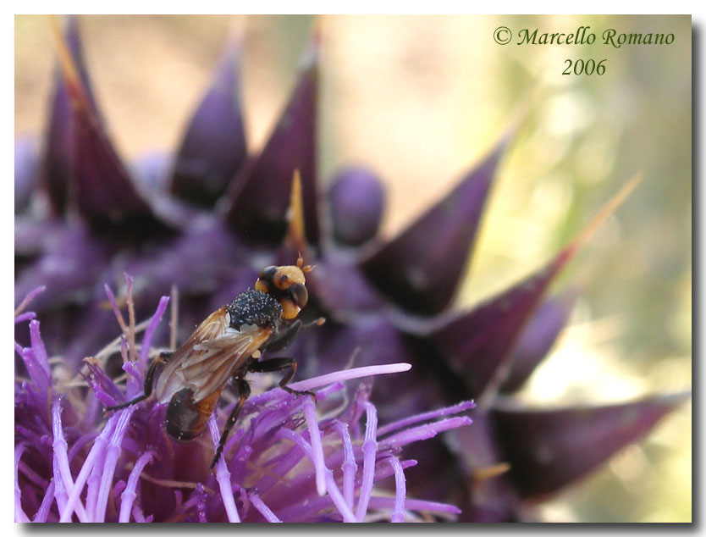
the thistle flower at pixel (350,278) → the fly at pixel (229,353) length - 14 mm
